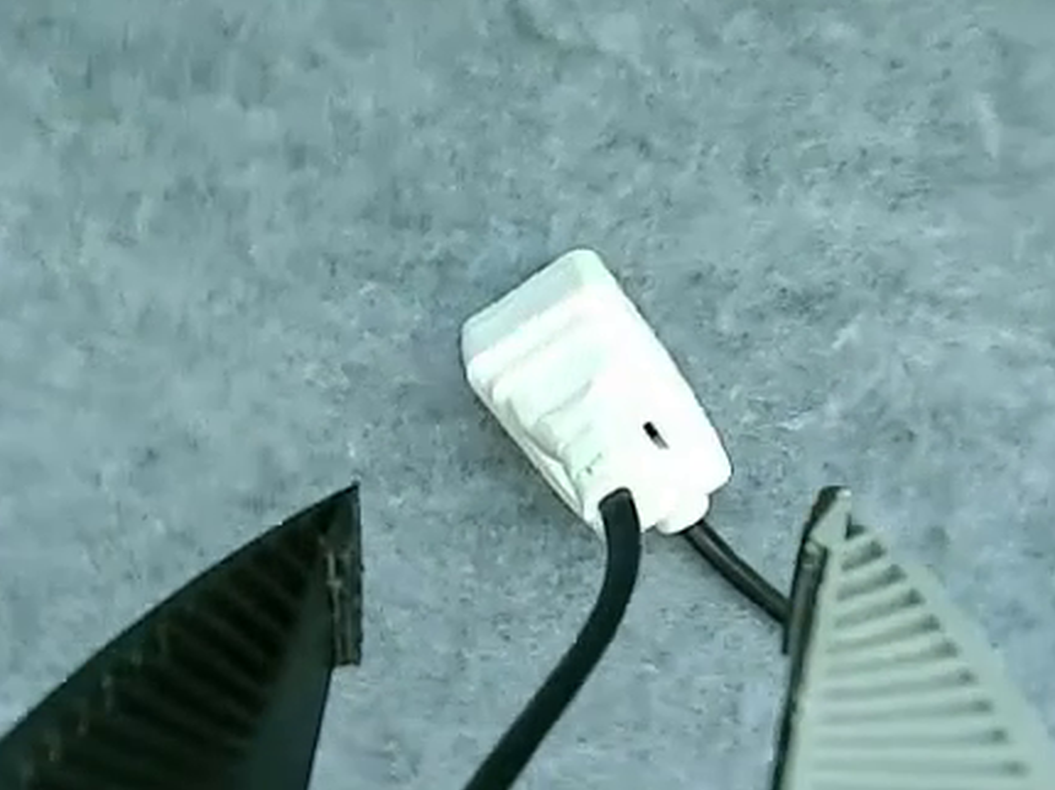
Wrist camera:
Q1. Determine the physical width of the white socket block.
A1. 3.1 centimeters.

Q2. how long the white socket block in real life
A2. 5.3 centimeters.

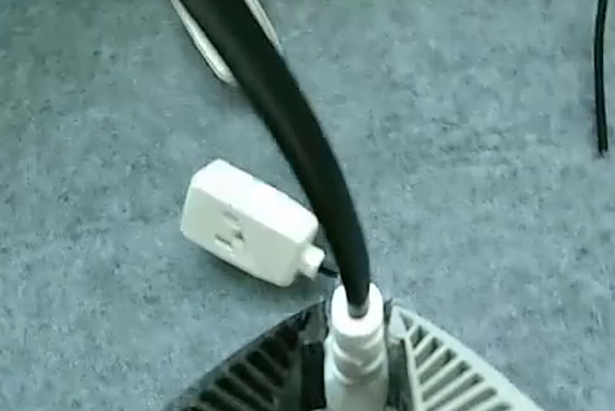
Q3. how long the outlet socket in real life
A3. 5.4 centimeters.

